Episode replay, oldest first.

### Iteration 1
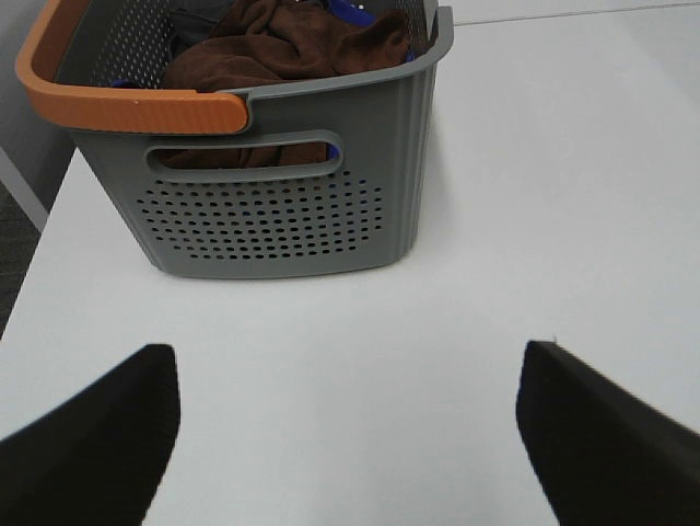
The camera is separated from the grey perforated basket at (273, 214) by 379 mm.
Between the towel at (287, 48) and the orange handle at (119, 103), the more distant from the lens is the towel.
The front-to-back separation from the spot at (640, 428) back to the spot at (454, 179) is 428 mm.

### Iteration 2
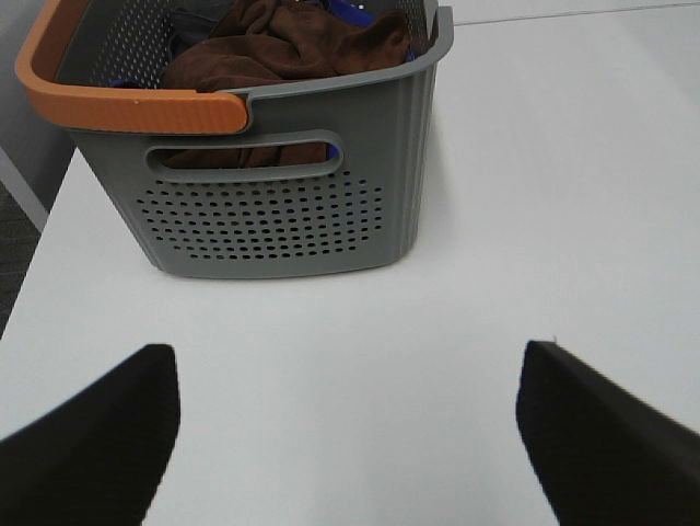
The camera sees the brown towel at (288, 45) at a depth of 489 mm.

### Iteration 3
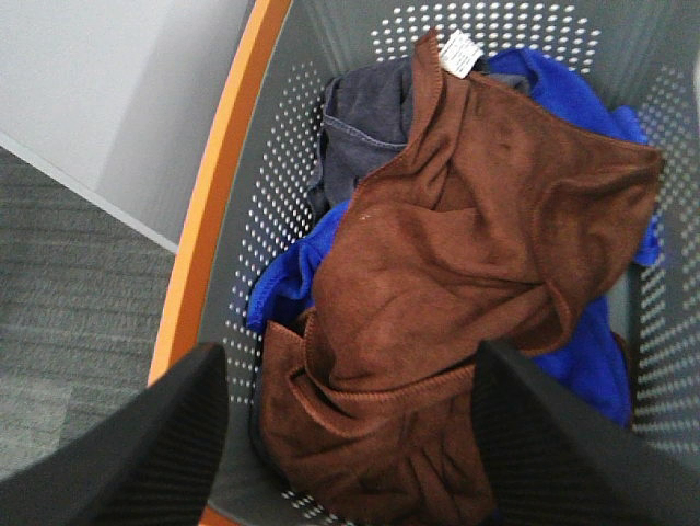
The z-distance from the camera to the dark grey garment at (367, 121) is 405 mm.
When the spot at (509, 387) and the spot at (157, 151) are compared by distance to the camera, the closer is the spot at (509, 387).
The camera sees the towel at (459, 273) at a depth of 344 mm.

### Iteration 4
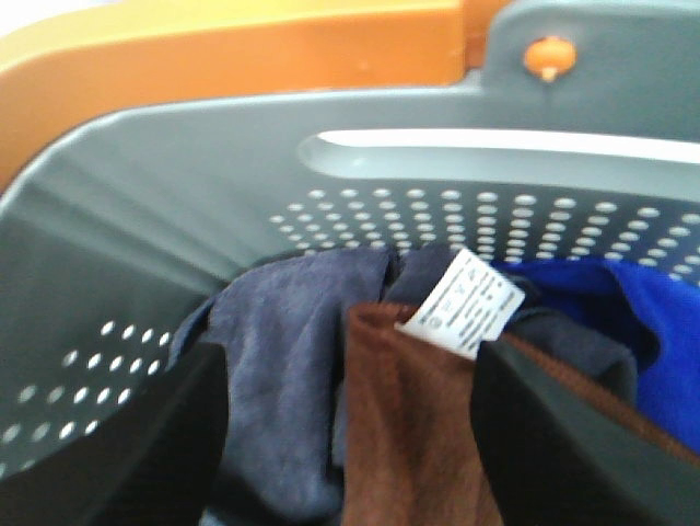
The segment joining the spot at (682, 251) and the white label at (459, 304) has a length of 66 mm.
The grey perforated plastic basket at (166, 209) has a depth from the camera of 164 mm.
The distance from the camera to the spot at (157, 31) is 99 mm.
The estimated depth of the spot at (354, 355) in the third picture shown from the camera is 306 mm.
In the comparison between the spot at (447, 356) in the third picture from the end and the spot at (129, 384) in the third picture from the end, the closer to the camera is the spot at (129, 384) in the third picture from the end.
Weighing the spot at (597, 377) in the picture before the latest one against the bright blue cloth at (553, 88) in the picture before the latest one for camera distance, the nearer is the spot at (597, 377) in the picture before the latest one.
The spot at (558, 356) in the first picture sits 108 mm from the camera.
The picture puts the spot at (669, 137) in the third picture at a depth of 342 mm.
